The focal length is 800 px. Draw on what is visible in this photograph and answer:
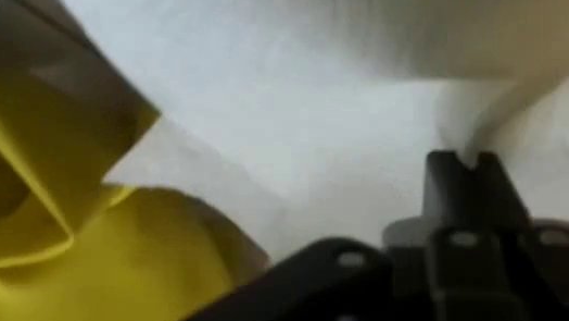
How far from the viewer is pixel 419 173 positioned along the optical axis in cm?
17.6

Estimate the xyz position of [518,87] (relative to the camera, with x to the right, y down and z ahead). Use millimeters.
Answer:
(48, -15, 162)

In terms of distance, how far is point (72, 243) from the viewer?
0.681 ft

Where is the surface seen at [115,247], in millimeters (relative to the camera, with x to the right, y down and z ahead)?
(-48, 24, 228)

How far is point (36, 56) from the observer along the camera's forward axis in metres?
0.201

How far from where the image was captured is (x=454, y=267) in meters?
0.119

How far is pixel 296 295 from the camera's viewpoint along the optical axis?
11.1cm

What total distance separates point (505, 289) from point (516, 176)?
6.7 centimetres

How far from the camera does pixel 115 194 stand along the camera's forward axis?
0.216 metres

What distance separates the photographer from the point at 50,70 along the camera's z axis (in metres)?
0.204

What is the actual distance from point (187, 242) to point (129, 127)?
43 millimetres

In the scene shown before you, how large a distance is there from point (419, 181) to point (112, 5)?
76mm

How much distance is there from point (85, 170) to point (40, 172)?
0.043 ft

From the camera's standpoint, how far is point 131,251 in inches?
9.15

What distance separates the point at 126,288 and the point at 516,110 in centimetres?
12.8

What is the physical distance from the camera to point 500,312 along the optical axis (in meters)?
0.100

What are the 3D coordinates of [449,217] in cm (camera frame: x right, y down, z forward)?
(2.9, 1.0, 14.1)
